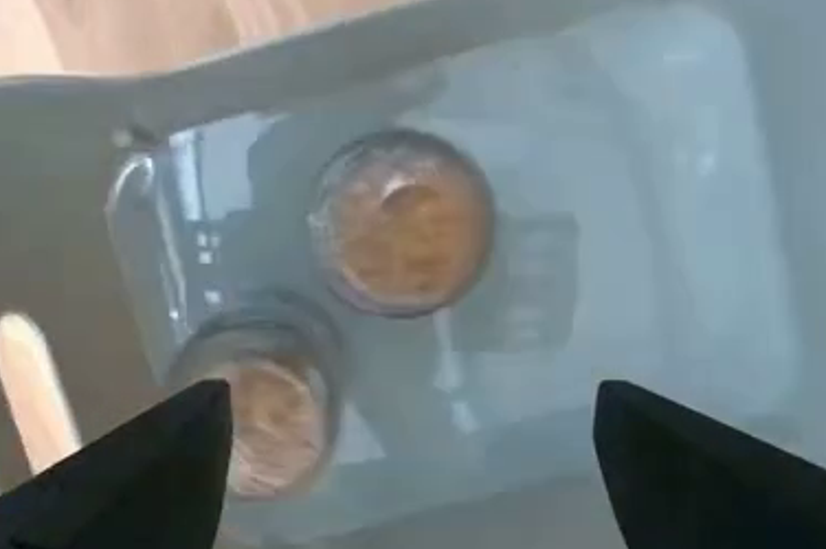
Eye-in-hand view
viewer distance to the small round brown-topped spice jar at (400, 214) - 14 centimetres
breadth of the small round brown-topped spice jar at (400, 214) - 4 centimetres
